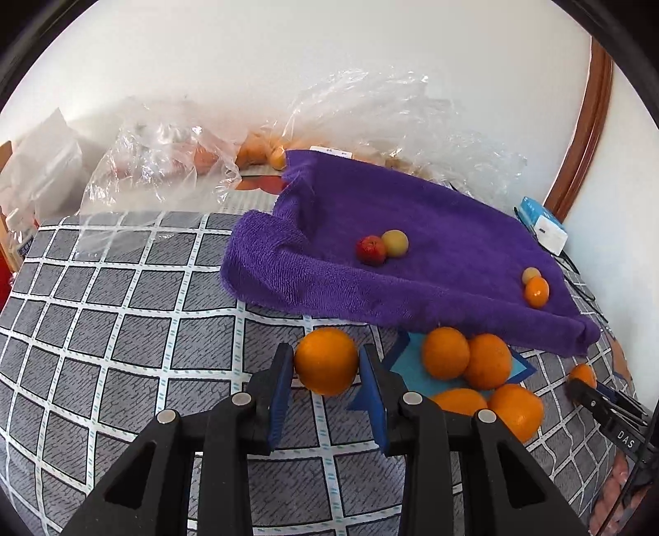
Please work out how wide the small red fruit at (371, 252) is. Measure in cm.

2.3 centimeters.

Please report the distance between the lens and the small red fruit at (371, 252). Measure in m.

0.187 meters.

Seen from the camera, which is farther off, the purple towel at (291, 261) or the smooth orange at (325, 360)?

The purple towel.

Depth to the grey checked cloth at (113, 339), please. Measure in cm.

11.0 centimeters.

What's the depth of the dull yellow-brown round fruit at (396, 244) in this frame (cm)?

19.7 centimeters.

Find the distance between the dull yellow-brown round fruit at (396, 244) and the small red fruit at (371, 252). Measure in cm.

2.6 centimeters.

